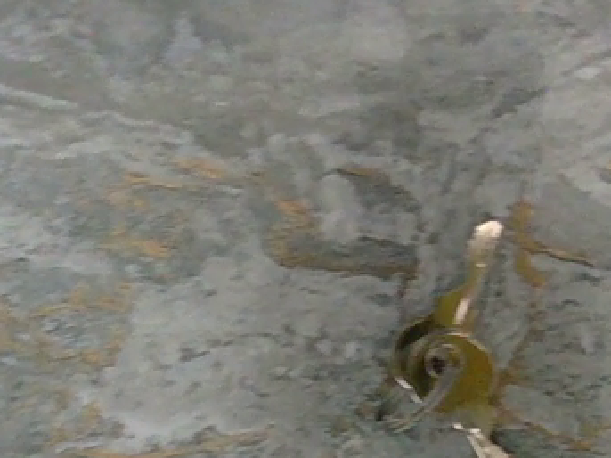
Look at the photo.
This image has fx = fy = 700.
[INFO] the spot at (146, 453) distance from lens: 12.3 cm
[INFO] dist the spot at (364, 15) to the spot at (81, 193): 5.4 cm
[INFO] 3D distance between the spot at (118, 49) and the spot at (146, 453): 6.8 cm
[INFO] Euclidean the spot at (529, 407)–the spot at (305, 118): 5.8 cm
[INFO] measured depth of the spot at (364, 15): 10.5 cm
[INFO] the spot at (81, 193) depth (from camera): 11.8 cm
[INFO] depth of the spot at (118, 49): 11.3 cm
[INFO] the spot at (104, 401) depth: 12.3 cm
